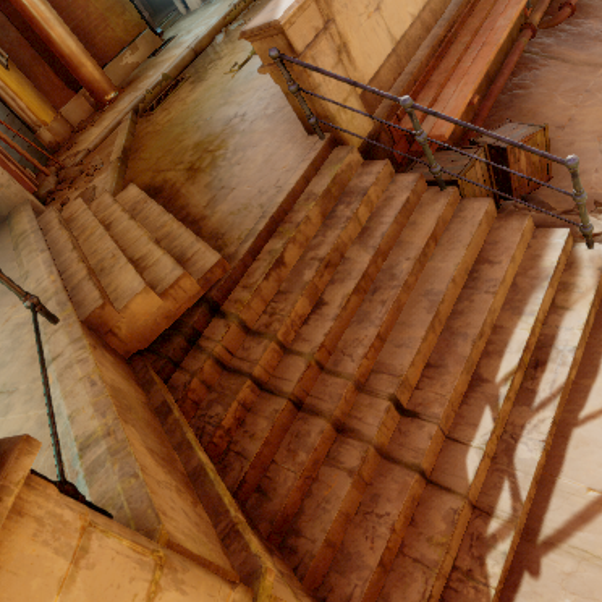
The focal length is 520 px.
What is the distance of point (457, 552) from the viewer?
138 inches

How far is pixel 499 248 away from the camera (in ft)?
14.7

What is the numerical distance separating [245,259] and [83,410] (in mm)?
1995

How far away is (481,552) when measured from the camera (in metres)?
3.43

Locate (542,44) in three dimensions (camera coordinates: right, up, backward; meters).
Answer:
(3.66, 3.89, -7.63)

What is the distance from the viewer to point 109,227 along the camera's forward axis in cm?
561

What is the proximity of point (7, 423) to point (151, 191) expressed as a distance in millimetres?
3849

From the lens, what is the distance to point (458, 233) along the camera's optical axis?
453cm

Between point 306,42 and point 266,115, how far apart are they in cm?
173

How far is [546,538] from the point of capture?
135 inches

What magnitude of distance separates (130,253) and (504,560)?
391 cm

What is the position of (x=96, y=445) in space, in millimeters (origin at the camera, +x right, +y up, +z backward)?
(-1015, -712, -2610)

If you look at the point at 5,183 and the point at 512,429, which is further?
the point at 5,183

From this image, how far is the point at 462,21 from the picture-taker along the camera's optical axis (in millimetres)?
6336

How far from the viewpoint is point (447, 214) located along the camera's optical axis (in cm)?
466

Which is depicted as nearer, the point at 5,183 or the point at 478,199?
the point at 478,199

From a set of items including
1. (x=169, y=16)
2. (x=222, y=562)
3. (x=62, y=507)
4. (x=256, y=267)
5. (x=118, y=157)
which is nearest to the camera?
(x=62, y=507)

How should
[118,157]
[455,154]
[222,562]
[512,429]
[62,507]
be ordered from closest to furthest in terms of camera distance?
[62,507], [222,562], [512,429], [455,154], [118,157]

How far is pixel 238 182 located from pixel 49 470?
11.4ft

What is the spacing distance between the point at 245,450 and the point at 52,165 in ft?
24.6

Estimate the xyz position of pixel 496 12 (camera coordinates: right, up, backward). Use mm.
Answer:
(2380, 3535, -6147)

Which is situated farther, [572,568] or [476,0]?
[476,0]

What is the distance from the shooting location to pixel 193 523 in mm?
2587
